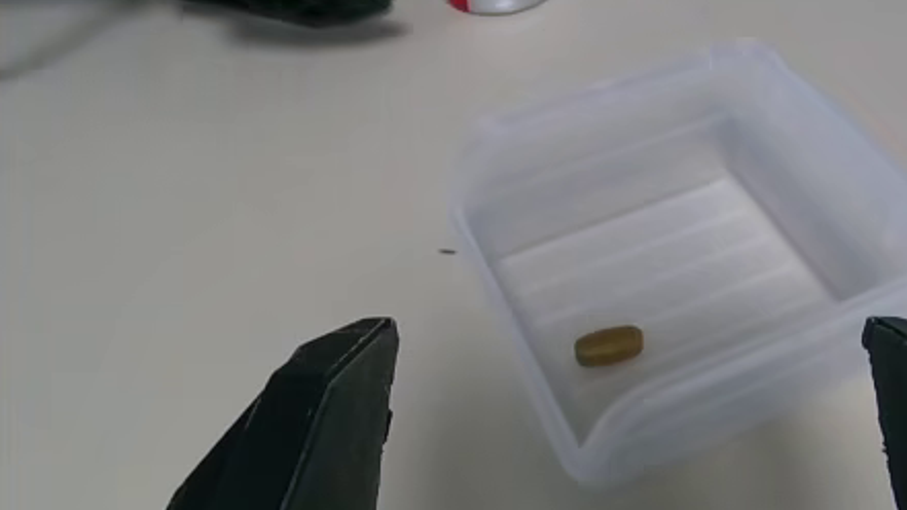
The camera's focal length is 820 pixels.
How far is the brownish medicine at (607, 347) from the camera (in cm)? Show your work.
True size: about 1.8 cm
Opposite edges: (574, 354), (642, 340)
Apparent size = sqrt((642 - 574)^2 + (354 - 340)^2) = 69 px
Depth = focal length * true size / apparent size = 820 * 1.8 / 69 = 21.4 cm
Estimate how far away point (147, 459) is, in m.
0.201
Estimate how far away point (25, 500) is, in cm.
19.2
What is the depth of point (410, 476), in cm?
19.9
